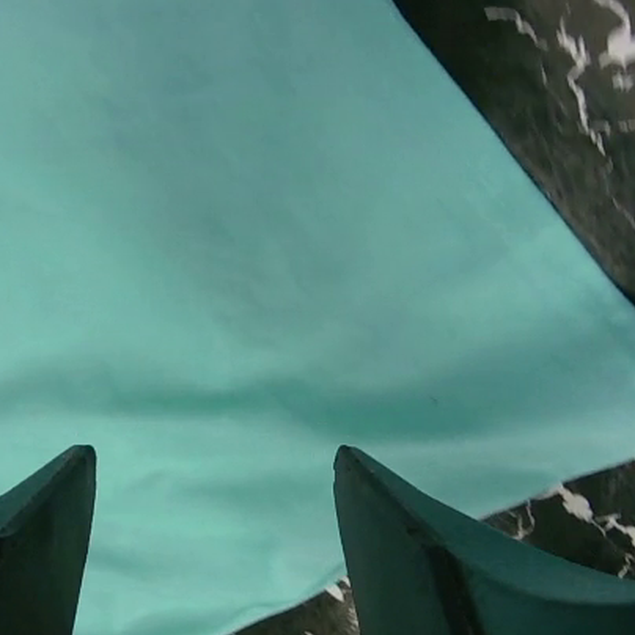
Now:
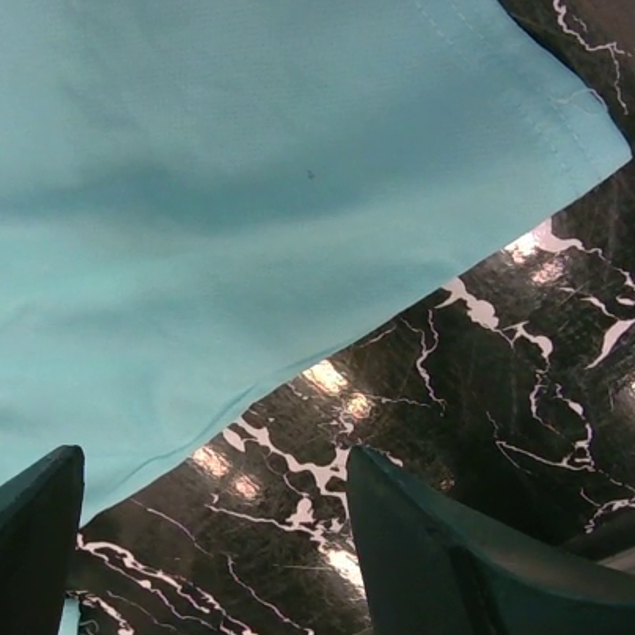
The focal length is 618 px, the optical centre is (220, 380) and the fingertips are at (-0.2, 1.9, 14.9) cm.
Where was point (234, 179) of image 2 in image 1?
[364, 396]
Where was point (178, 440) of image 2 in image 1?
[285, 593]
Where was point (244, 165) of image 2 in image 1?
[374, 387]
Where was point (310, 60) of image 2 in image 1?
[440, 313]
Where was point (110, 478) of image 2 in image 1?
[214, 617]
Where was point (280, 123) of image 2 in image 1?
[409, 358]
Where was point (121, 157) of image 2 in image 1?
[265, 371]
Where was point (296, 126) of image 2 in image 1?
[423, 362]
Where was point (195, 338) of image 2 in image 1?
[313, 513]
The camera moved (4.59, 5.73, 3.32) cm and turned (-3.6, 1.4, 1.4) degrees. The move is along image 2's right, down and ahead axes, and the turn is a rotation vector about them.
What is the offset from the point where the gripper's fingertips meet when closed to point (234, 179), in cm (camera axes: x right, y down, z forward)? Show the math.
In image 1: (364, 396)
Lens distortion: small
With the camera's turn undone = (364, 396) rotated by (3.6, -1.4, -1.4) degrees = (348, 354)
Disparity in y = 354 - 179 = 175 px
Pixels from centre = 354 - 380 = -26 px
Depth = (focal length * move down - pixels from centre * move ahead) / disparity = (618 * 5.73 - (-26) * 3.32) / 175 = (3541.14 - (-86.32)) / 175 = 3627.46 / 175 = 20.7 cm
Right of the camera = (x - centre x) * depth / focal length = (234 - 220) * 20.7 / 618 = 0.5 cm
Down from the camera = (y - centre y) * depth / focal length = (179 - 380) * 20.7 / 618 = -6.7 cm
Offset = (right, down, depth) - fingertips = (0.5, -6.7, 20.7) - (-0.2, 1.9, 14.9) = (0.7, -8.6, 5.8) cm
Between the fingers? no
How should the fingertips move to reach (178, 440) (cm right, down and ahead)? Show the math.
In image 1: (285, 593)
Lens distortion: small
With the camera's turn undone = (285, 593) rotated by (3.6, -1.4, -1.4) degrees = (273, 549)
Disparity in y = 549 - 440 = 109 px
Pixels from centre = 549 - 380 = 169 px
Depth = (focal length * move down - pixels from centre * move ahead) / disparity = (618 * 5.73 - 169 * 3.32) / 109 = (3541.14 - 561.08) / 109 = 2980.06 / 109 = 27.3 cm
Right of the camera = (x - centre x) * depth / focal length = (178 - 220) * 27.3 / 618 = -1.9 cm
Down from the camera = (y - centre y) * depth / focal length = (440 - 380) * 27.3 / 618 = 2.7 cm
Offset = (right, down, depth) - fingertips = (-1.9, 2.7, 27.3) - (-0.2, 1.9, 14.9) = (-1.7, 0.8, 12.4) cm
Between the fingers? no
